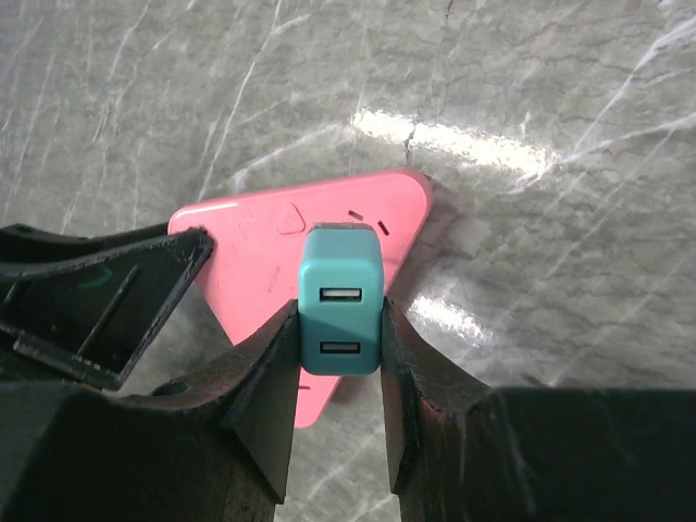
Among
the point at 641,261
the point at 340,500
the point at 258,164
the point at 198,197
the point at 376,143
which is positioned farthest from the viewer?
the point at 198,197

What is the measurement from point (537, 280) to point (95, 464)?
0.638 feet

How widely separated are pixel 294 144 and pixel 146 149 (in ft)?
0.479

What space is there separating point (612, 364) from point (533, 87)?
12.7cm

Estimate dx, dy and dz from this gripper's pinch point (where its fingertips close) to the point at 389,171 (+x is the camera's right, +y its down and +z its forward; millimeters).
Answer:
(21, -59, 48)

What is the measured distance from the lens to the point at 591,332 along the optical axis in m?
0.187

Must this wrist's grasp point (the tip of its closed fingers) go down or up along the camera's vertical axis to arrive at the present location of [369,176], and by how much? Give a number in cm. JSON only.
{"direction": "up", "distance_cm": 5.6}

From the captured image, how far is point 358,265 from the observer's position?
12.4 cm

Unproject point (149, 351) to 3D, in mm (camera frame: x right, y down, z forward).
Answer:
(-169, 76, 349)

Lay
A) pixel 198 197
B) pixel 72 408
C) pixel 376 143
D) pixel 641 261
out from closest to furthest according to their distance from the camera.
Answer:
pixel 72 408 → pixel 641 261 → pixel 376 143 → pixel 198 197

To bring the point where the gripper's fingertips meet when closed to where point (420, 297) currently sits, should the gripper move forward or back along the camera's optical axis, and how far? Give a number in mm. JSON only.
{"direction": "forward", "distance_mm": 77}

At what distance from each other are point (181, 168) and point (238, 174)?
5.9cm

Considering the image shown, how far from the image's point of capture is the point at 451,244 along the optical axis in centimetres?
21.5

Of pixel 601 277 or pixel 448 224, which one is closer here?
pixel 601 277

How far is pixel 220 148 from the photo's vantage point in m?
0.291

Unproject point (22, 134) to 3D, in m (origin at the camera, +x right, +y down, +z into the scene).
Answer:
(-0.339, -0.126, 0.431)

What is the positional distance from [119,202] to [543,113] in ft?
1.074

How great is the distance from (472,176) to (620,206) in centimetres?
6.4

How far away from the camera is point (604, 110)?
0.178 m

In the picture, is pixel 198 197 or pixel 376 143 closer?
pixel 376 143

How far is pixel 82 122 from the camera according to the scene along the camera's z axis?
0.375 meters

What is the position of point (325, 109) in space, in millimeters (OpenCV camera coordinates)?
(-17, -86, 247)

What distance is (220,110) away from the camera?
28.9 cm

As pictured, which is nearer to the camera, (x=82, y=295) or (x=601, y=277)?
(x=601, y=277)

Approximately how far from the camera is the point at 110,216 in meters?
0.362

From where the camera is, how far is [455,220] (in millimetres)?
214

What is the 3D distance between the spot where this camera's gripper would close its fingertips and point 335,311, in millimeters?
23
